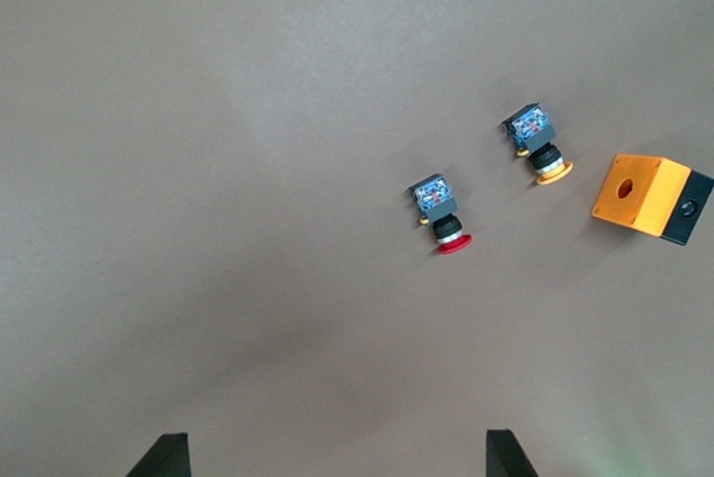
Where in the image do you see the orange box, and how far from the camera (in inches)?
(650, 196), 19 inches
Can you see the yellow-capped button? Reply YES or NO.
YES
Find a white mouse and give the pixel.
There isn't a white mouse in this view.
